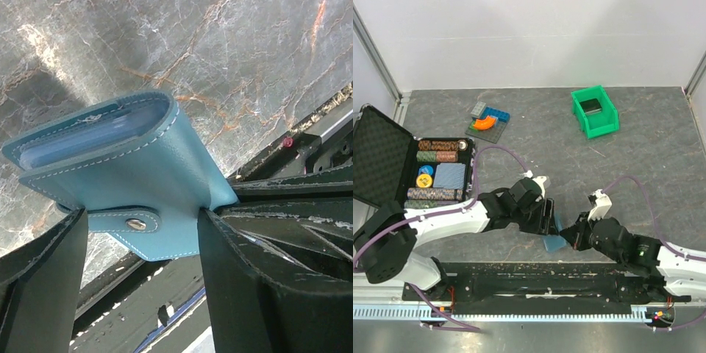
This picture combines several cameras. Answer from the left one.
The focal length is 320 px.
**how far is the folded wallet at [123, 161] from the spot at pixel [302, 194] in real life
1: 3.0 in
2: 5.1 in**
1

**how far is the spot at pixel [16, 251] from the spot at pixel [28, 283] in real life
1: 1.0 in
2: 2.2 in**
1

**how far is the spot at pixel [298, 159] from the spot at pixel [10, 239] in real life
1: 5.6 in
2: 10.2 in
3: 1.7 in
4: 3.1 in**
2

